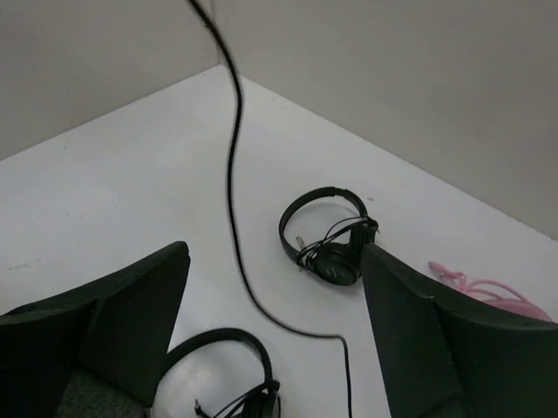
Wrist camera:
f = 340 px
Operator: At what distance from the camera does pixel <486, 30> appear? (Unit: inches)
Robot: 18.9 in
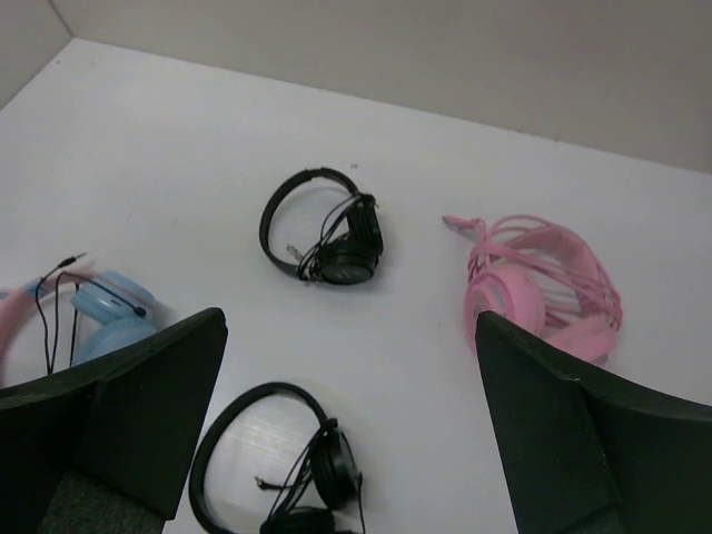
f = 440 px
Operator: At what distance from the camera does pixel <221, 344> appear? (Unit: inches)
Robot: 5.8 in
